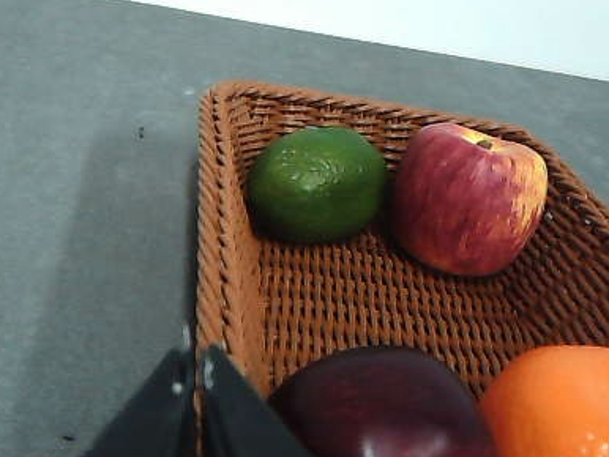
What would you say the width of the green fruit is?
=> The span of the green fruit from edge to edge is 69 millimetres.
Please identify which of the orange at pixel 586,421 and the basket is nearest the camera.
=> Depth-wise, of the orange at pixel 586,421 and the basket, the nearer is the orange.
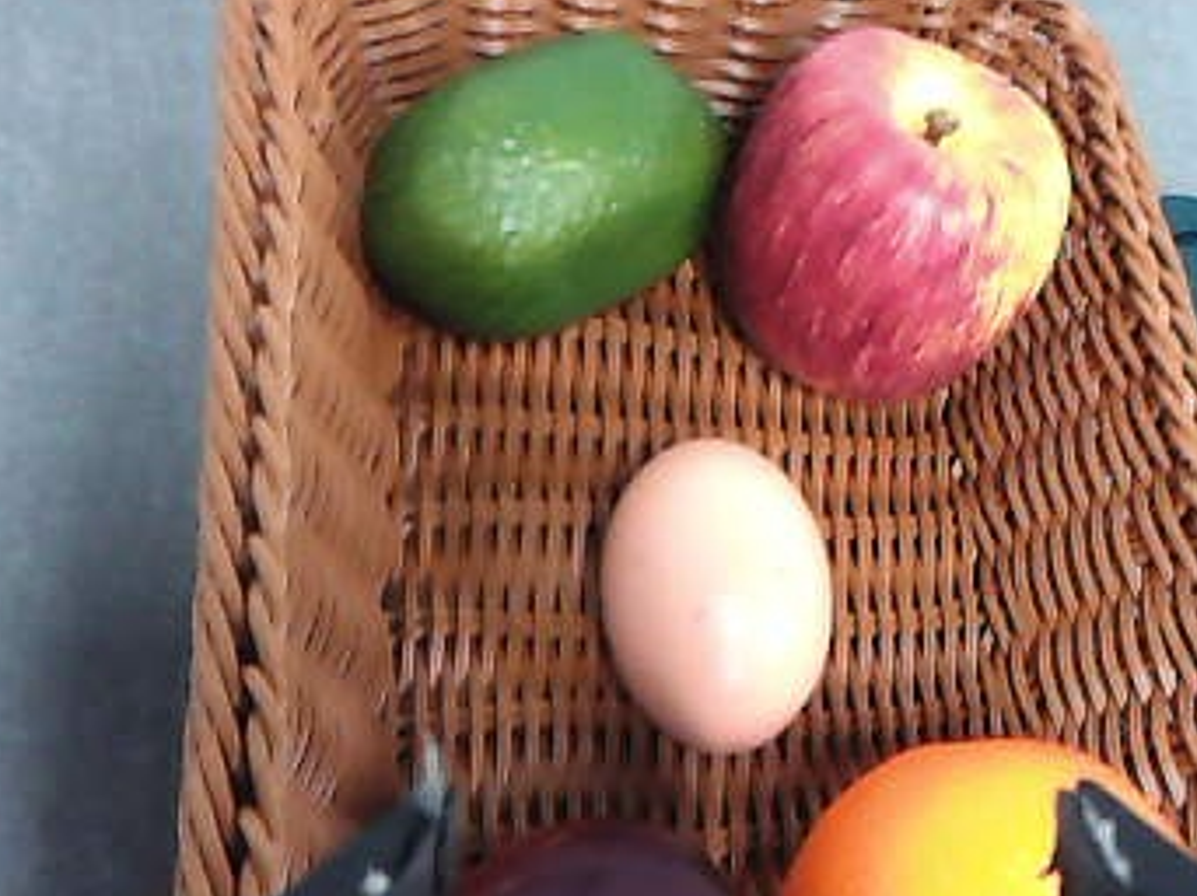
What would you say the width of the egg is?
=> The span of the egg from edge to edge is 43 millimetres.
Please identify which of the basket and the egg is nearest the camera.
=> Depth-wise, of the basket and the egg, the nearer is the egg.
